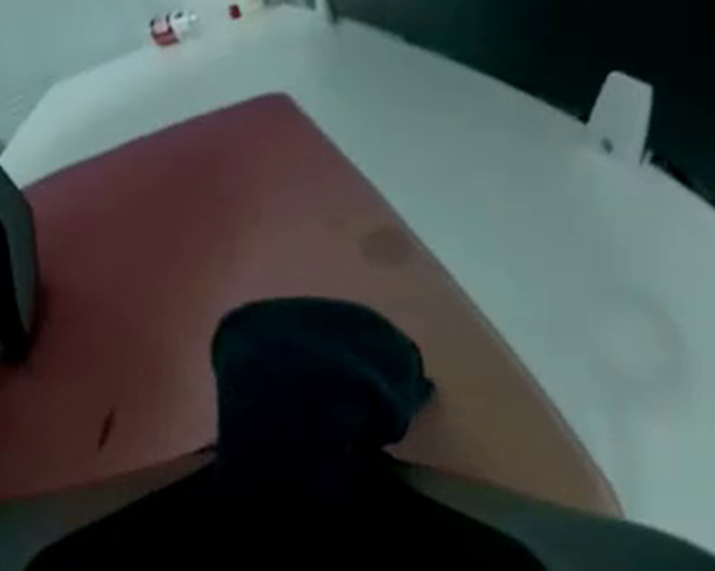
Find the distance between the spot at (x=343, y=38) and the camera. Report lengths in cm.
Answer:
47.0
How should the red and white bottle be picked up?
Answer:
Grip gently around its body
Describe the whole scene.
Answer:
A flat, reddish-pink sheet or panel lies on a white surface, with a dark rounded shape in front of the camera. A small red and white container is at the far end, and a white upright piece stands at the right edge. The area beyond the right edge is very dark.
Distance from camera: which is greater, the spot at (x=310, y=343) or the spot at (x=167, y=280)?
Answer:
spot at (x=167, y=280)
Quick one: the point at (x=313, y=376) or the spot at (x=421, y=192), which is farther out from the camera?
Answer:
spot at (x=421, y=192)
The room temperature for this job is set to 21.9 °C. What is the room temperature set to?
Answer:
It is set to 21.9 °C.
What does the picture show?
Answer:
A dim, blurry view of a reddish-pink flat sheet or panel on a white surface, with a dark rounded shape in the foreground.
